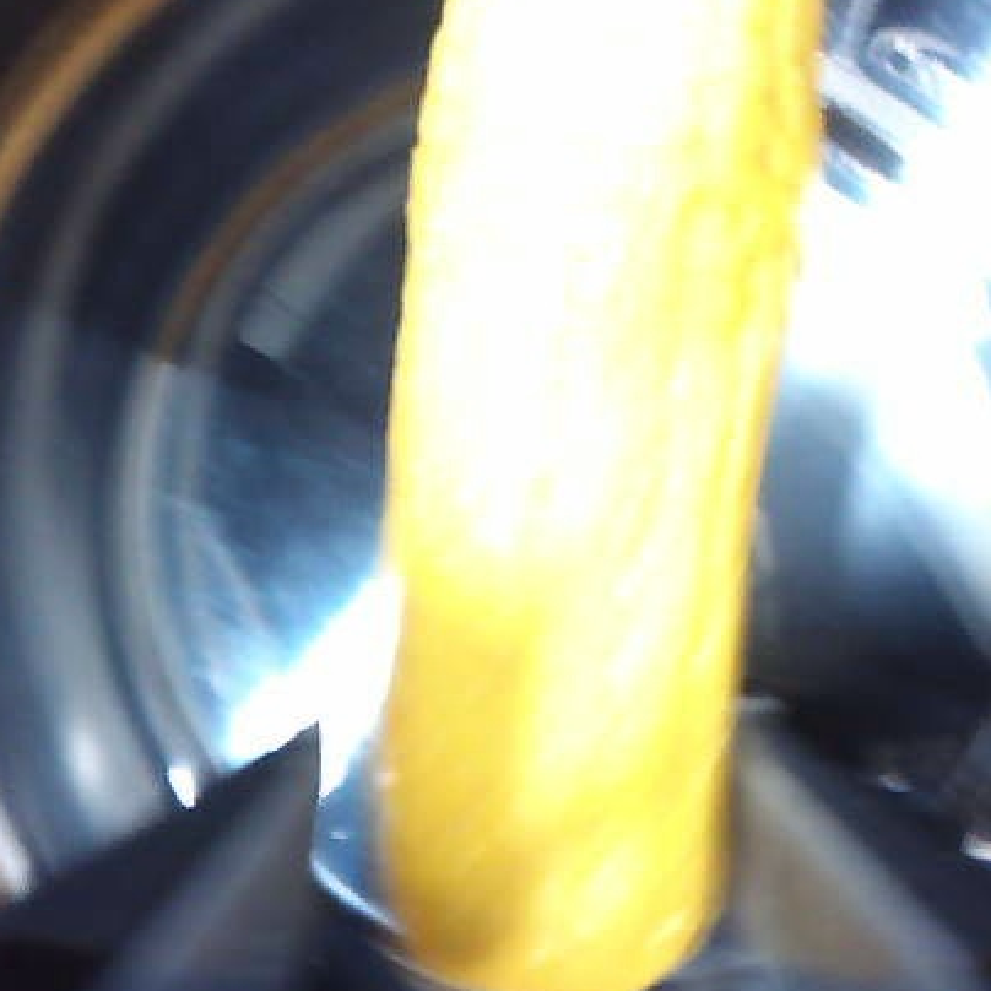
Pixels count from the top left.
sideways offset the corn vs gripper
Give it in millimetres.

3 millimetres to the right

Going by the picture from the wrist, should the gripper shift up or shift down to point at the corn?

up

